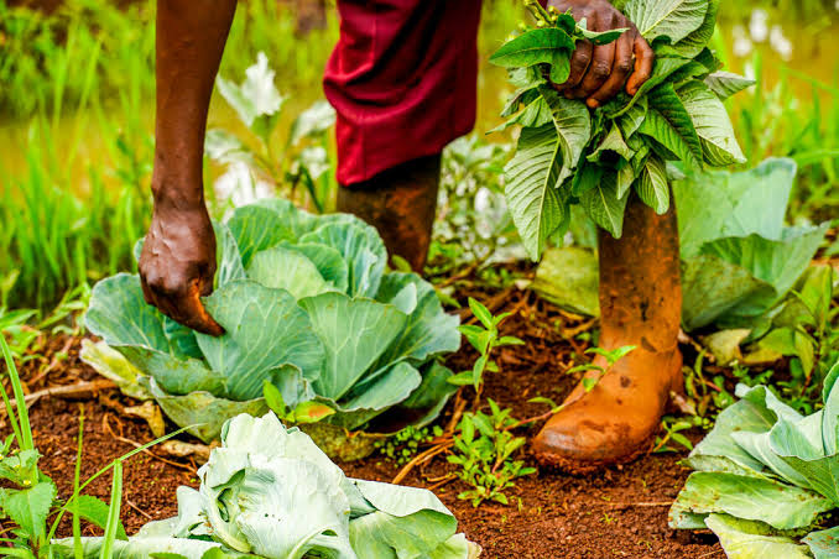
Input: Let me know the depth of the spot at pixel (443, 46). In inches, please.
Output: 62in from the camera.
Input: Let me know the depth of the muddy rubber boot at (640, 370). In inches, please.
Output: 56in from the camera.
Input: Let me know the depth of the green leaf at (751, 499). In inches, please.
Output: 49in from the camera.
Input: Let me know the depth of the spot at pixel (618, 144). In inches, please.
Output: 50in from the camera.
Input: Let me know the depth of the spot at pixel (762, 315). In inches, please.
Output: 61in from the camera.
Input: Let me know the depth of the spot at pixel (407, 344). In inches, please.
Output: 58in from the camera.
